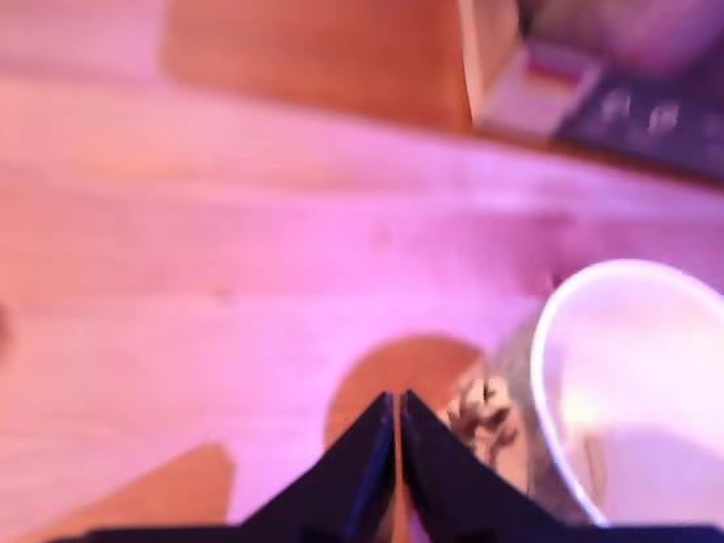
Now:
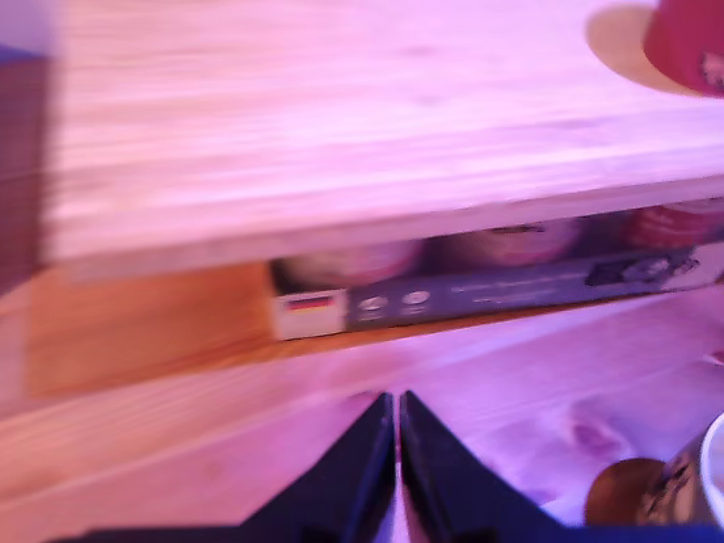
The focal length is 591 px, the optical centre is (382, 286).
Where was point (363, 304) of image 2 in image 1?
[603, 103]
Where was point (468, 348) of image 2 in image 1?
[677, 208]
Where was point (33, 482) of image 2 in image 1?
[161, 172]
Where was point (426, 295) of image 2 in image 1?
[674, 121]
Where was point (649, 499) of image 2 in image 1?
out of view
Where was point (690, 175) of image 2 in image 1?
out of view
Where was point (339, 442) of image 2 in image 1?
on the gripper
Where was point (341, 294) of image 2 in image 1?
[593, 75]
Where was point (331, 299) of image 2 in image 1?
[577, 79]
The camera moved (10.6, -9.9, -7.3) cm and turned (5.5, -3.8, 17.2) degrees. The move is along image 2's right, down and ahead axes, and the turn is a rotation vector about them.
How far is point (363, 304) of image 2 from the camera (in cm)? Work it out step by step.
Match in image 1: (603, 103)
Lens distortion: small
With the camera's turn undone = (603, 103) rotated by (-5.5, 3.8, -17.2) degrees = (585, 97)
Disparity in x = 585 - 363 = 222 px
Pixels from centre = 585 - 382 = 203 px
Depth = (focal length * move right - pixels from centre * move ahead) / disparity = (591 * 10.6 - 203 * (-7.3)) / 222 = (6264.6 - (-1481.9)) / 222 = 7746.5 / 222 = 34.9 cm
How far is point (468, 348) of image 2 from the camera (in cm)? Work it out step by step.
Match in image 1: (677, 208)
Lens distortion: small
With the camera's turn undone = (677, 208) rotated by (-5.5, 3.8, -17.2) degrees = (693, 172)
Disparity in x = 693 - 468 = 225 px
Pixels from centre = 693 - 382 = 311 px
Depth = (focal length * move right - pixels from centre * move ahead) / disparity = (591 * 10.6 - 311 * (-7.3)) / 225 = (6264.6 - (-2270.3)) / 225 = 8534.9 / 225 = 37.9 cm
